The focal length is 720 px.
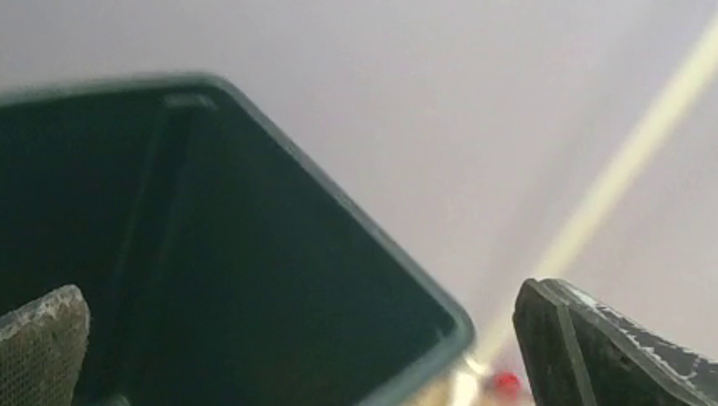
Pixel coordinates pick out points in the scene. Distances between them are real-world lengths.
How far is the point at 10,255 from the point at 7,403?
406 millimetres

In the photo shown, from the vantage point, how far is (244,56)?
0.643 meters

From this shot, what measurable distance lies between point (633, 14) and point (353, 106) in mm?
257

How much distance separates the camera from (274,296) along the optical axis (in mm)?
497

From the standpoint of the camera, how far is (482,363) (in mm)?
816

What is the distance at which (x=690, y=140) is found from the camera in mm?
685

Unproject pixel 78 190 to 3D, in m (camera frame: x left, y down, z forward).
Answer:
(0.189, -0.009, 0.483)

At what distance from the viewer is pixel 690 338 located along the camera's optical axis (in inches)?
33.09

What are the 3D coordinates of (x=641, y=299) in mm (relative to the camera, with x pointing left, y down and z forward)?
(-315, 107, 809)

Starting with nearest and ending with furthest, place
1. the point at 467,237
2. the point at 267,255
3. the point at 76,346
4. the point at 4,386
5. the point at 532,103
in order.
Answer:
the point at 4,386 < the point at 76,346 < the point at 267,255 < the point at 532,103 < the point at 467,237

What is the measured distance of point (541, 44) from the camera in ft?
2.053

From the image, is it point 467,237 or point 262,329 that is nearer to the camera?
point 262,329

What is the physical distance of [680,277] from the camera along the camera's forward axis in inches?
30.96

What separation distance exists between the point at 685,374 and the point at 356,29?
56.1 cm

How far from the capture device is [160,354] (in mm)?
601

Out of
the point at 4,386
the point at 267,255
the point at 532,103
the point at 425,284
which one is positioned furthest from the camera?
the point at 532,103

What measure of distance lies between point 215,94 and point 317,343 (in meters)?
0.183

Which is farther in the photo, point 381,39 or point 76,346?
point 381,39

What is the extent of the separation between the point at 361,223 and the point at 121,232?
0.204m

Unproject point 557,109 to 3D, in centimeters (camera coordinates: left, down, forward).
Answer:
(-18.4, -8.6, 66.4)

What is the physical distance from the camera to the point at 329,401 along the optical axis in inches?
18.93

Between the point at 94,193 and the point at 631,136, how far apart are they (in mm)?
464

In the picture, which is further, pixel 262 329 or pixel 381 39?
pixel 381 39
